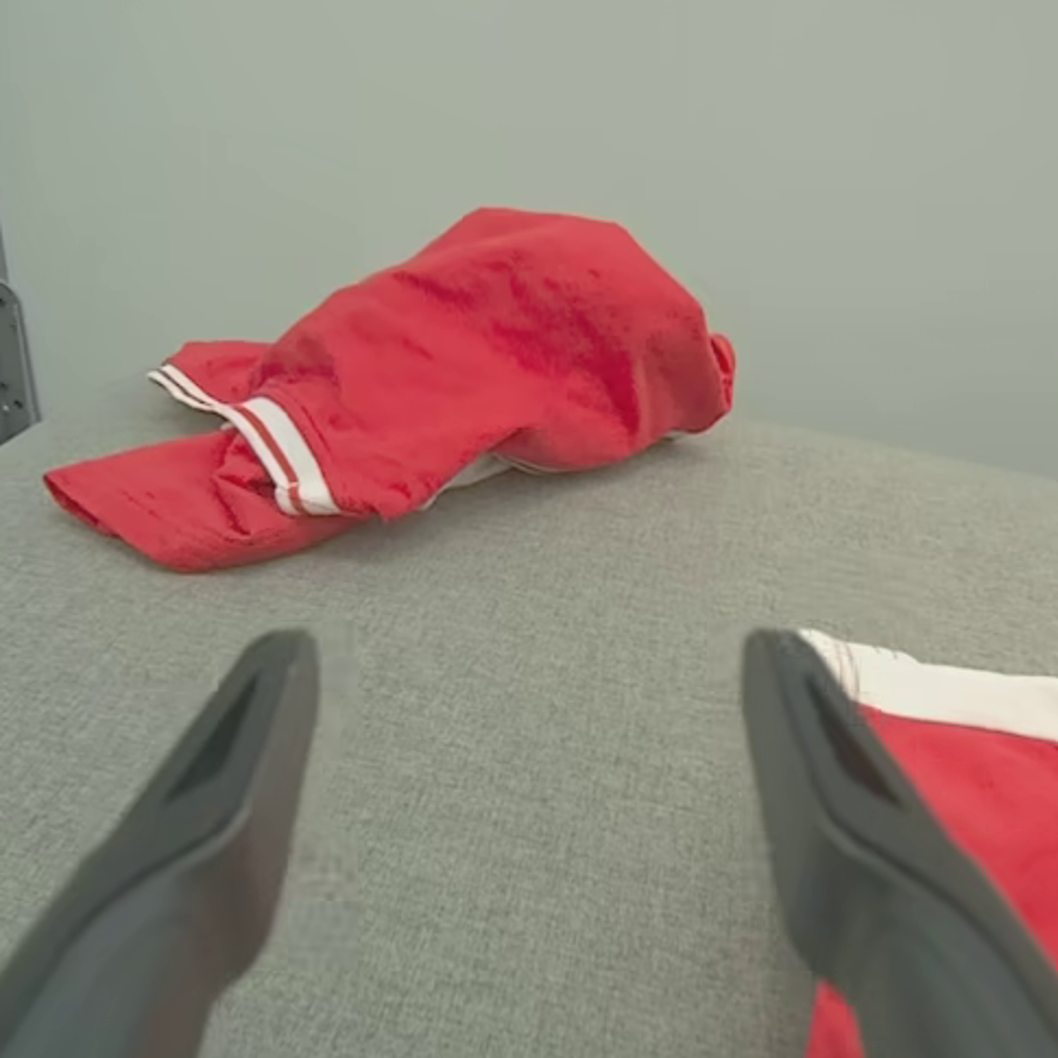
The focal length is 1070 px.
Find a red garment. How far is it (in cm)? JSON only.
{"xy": [522, 352], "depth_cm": 40.1}
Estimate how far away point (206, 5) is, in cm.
74.0
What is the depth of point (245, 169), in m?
0.79
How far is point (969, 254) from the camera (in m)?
0.71
